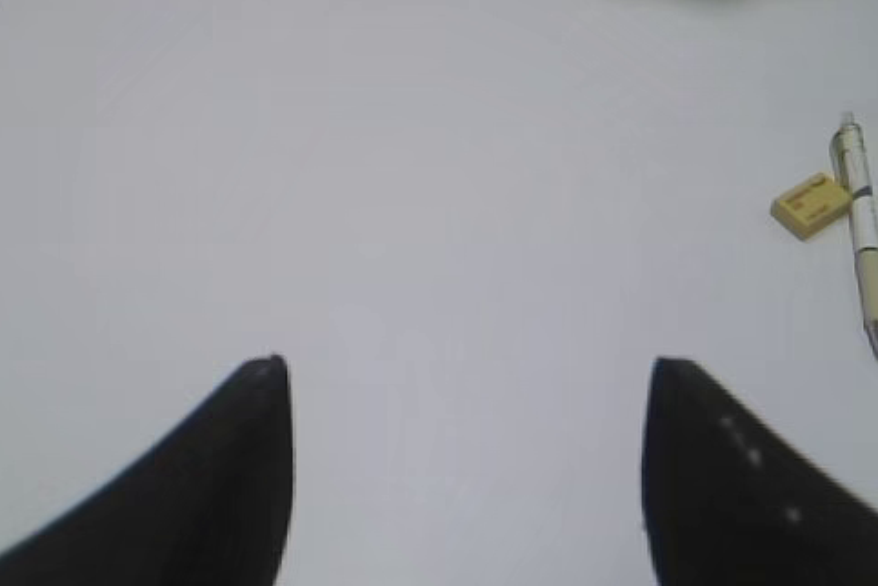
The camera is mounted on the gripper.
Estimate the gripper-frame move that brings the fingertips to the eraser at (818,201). You'd move 174 millimetres to the right, 89 millimetres down and 298 millimetres forward.
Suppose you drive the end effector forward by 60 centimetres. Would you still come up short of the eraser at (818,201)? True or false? false
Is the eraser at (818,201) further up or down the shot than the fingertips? In the shot, the eraser at (818,201) appears further up.
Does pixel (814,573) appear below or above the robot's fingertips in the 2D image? Pixel (814,573) appears below the robot's fingertips in the 2D image.
